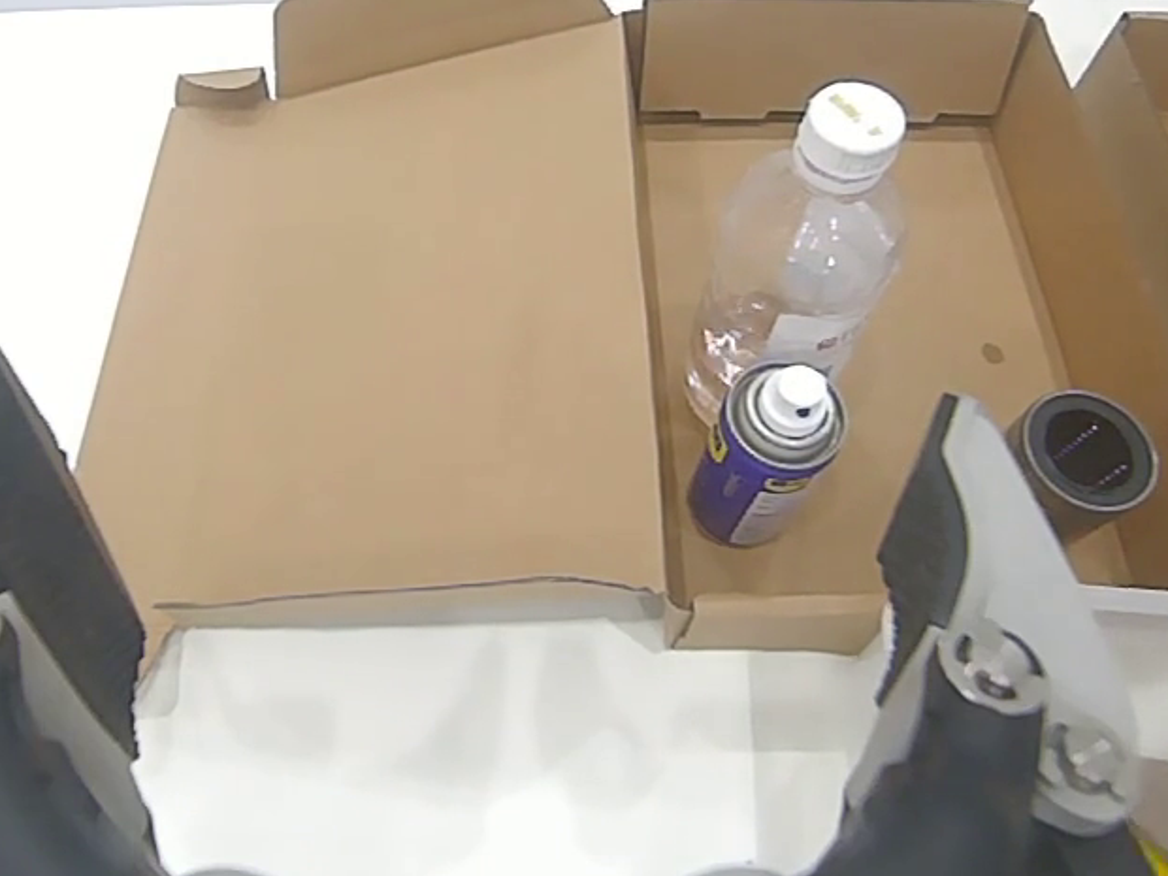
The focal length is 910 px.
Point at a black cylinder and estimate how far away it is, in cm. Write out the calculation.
Position in the image: (1091, 454)
Endpoints: (1059, 392), (1116, 517)
Apparent size = √((1116 − 1059)² + (517 − 392)²) = 137 px
True size ≈ 5.1 cm
Depth = focal length × true size ÷ apparent size = 910 × 5.1 ÷ 137 = 33.9 cm
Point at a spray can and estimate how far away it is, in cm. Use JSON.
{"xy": [769, 458], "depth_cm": 31.7}
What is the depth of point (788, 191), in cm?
30.0
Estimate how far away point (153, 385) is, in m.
0.44
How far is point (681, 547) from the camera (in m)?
0.40
